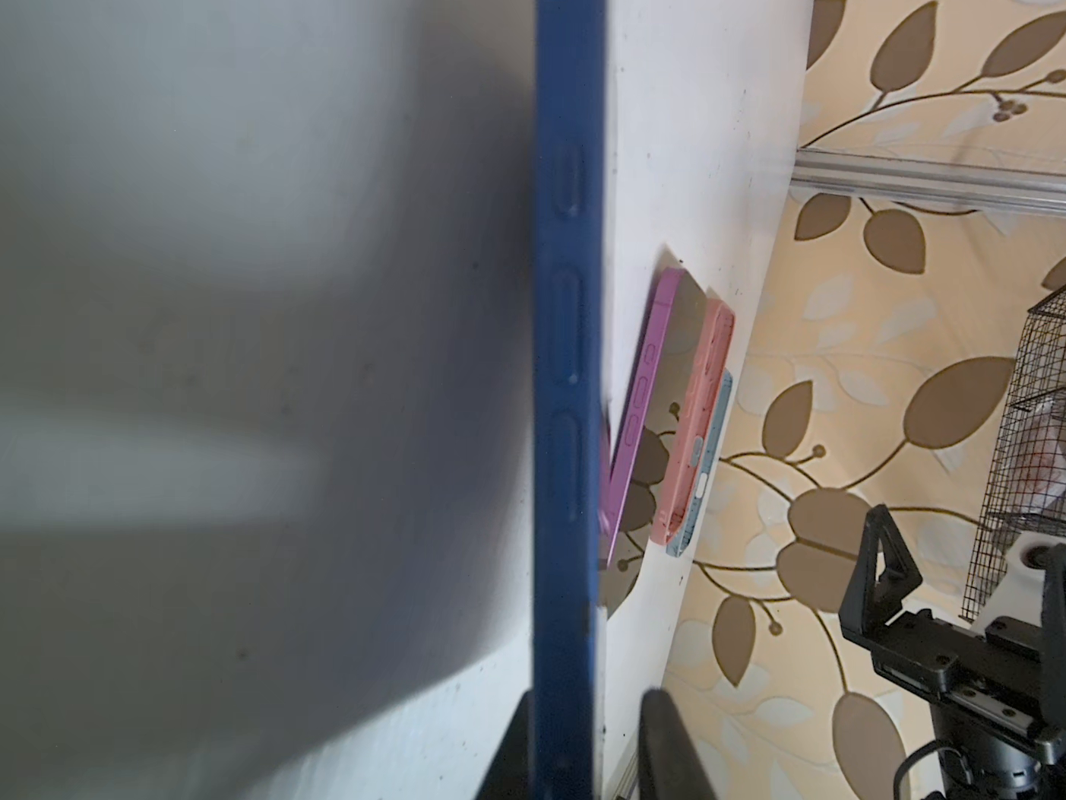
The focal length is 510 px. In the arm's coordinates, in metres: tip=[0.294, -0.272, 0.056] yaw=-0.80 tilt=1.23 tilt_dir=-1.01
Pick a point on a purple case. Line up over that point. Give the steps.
Purple case: at (648, 356)
Spot straight below the gripper: (420, 647)
Error right in the image ~ 0.127 m
Error up in the image ~ -0.002 m
Image right, in the arm's axes = (cos(yaw), sin(yaw)) = (cos(-0.80), sin(-0.80)) = (0.697, -0.717)
Image up, in the arm's axes = (-sin(yaw), cos(yaw)) = (0.717, 0.697)
Move = error right * image right + error up * image up = 0.127 * (0.697, -0.717) + (-0.002) * (0.717, 0.697) = (0.087, -0.092) m
New position = tip + move = (0.294, -0.272) + (0.087, -0.092) = (0.381, -0.364) m
Length of the move = sqrt(0.087**2 + (-0.092)**2) = 0.127 m
Already lined up (within 0.02 m)? 0.127 >= 0.02, so no
